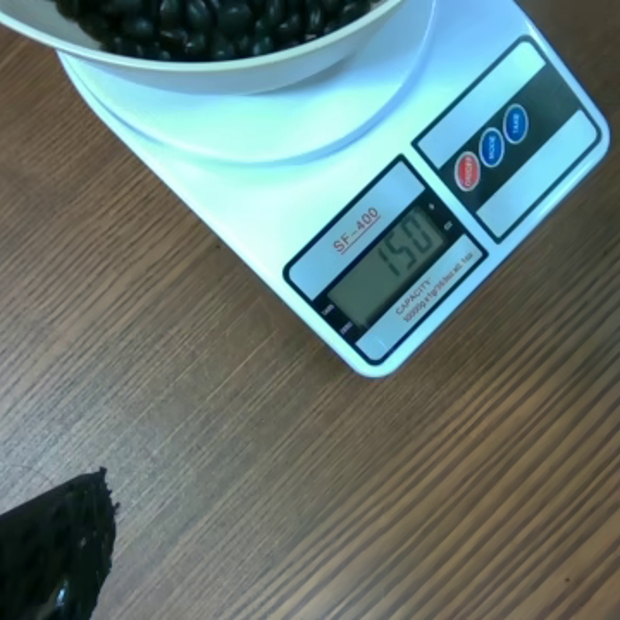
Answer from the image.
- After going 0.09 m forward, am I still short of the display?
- yes
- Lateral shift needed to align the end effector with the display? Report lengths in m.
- It's 0.008 m right.
